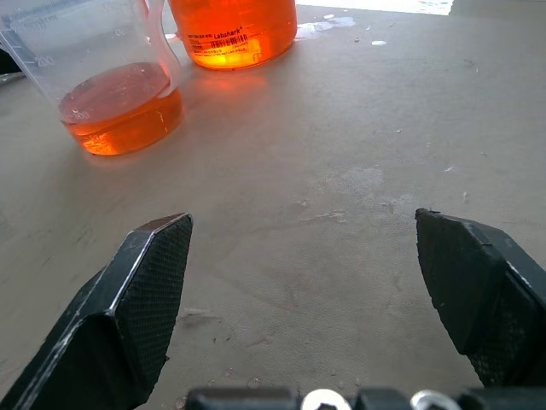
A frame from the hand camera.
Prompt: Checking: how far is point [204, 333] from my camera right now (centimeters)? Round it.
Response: around 11 cm

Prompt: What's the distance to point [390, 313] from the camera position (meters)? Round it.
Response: around 0.11 m

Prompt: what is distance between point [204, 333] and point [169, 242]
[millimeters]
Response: around 41 mm

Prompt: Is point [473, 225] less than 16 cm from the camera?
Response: yes

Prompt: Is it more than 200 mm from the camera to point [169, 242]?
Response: no

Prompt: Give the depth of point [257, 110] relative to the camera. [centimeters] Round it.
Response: around 20 cm

